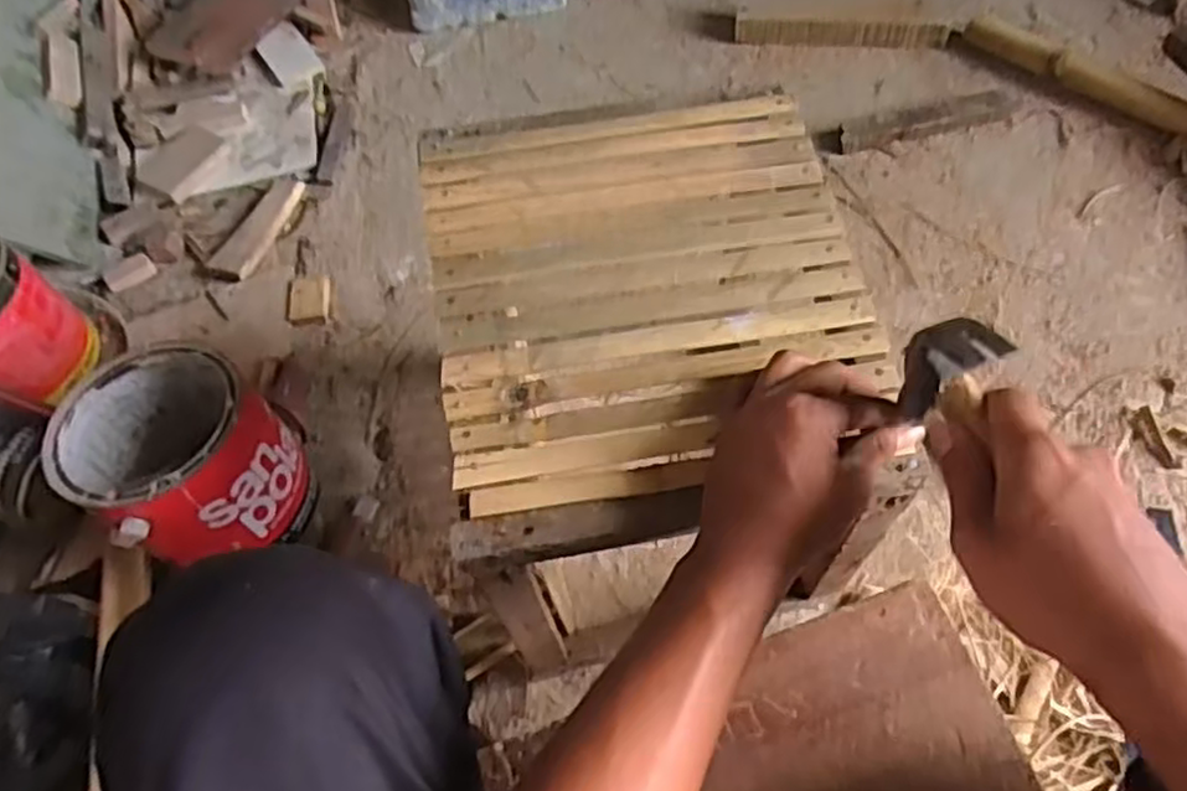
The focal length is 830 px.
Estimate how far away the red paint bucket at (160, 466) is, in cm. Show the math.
Opposite edges: (40, 452), (307, 452)
Physical size ≈ 23.4 cm
Size in pixels = 307 − 40 = 267 px
Depth = focal length × physical size ÷ size in pixels = 830 × 23.4 ÷ 267 = 72.7 cm
